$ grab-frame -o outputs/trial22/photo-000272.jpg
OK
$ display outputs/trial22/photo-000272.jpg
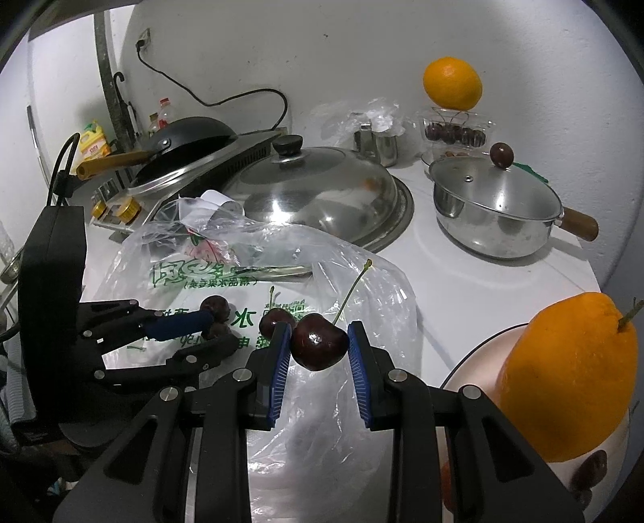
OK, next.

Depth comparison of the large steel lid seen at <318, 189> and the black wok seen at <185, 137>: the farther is the black wok.
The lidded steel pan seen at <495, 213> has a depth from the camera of 17.7 centimeters.
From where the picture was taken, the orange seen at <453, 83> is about 23.8 centimeters away.
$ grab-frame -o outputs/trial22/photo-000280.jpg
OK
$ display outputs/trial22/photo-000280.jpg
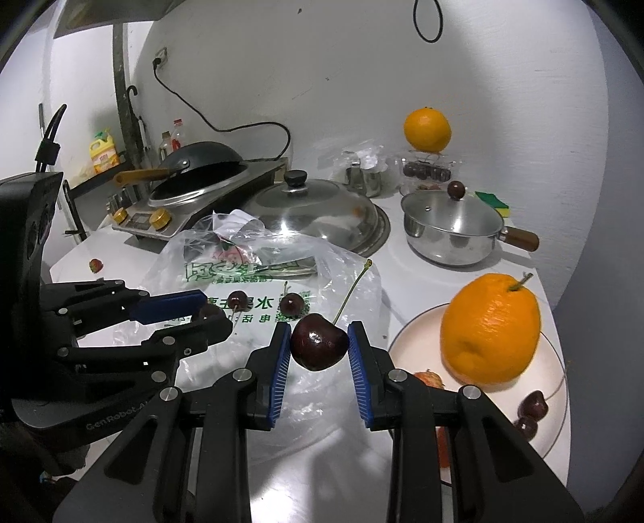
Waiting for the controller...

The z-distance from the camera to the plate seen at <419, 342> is 21.2 centimeters.
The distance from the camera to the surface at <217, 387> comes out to 6.9 centimeters.
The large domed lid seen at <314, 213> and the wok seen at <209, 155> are 39.5 centimeters apart.
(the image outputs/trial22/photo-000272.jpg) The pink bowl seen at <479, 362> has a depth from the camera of 11.9 centimeters.
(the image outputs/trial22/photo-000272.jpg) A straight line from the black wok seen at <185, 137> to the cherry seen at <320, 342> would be 54.5 centimeters long.
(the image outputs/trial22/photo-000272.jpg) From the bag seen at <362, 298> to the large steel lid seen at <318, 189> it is 16.5 centimeters.
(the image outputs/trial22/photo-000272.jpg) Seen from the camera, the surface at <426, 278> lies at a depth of 21.7 centimeters.
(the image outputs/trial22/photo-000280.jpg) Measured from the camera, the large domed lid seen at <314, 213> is 37.5 centimeters away.
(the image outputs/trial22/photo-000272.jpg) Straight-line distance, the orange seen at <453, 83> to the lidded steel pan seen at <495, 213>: 21.8 centimeters.
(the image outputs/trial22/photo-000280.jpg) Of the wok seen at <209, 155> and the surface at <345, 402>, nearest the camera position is the surface at <345, 402>.
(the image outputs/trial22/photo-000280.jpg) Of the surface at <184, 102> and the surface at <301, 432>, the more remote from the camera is the surface at <184, 102>.
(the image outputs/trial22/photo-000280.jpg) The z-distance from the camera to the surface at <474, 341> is 14.4 centimeters.
